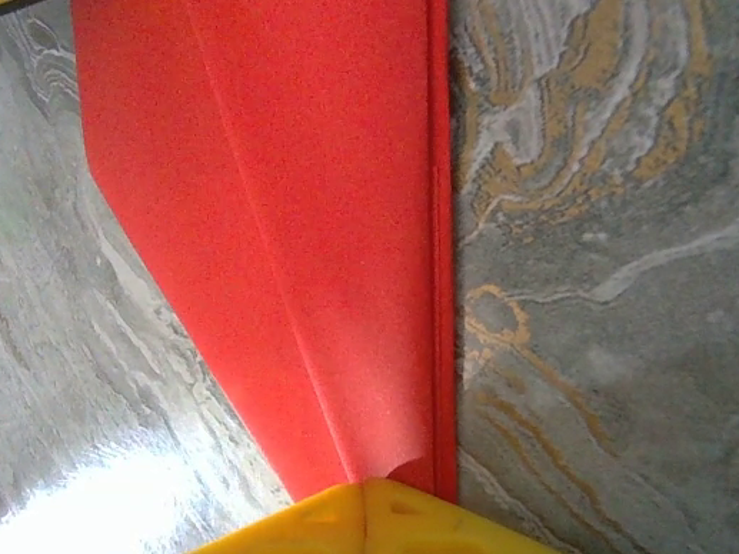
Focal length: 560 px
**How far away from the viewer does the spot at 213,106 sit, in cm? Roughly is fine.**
I'd say 10 centimetres.

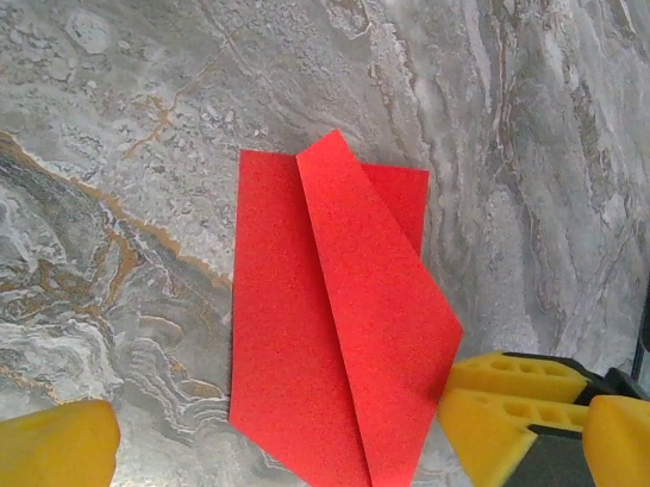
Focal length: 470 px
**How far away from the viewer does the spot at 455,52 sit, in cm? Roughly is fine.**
I'd say 22 centimetres.

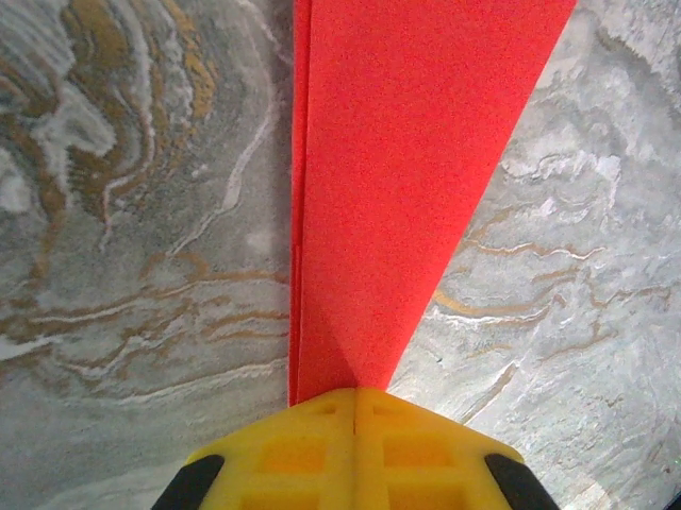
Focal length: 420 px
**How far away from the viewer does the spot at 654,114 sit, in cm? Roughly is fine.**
I'd say 12 centimetres.

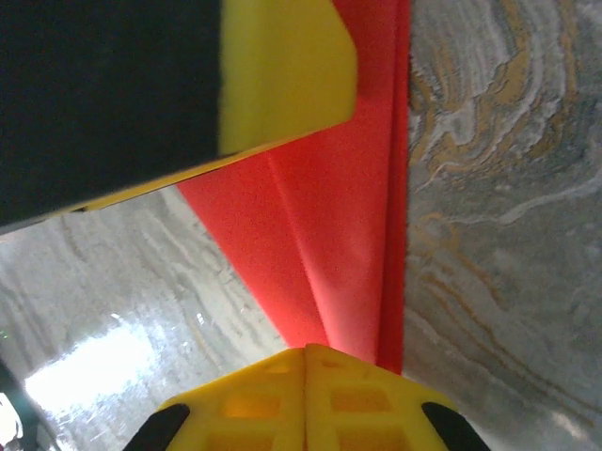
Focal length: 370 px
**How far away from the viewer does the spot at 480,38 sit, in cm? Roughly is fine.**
I'd say 7 centimetres.

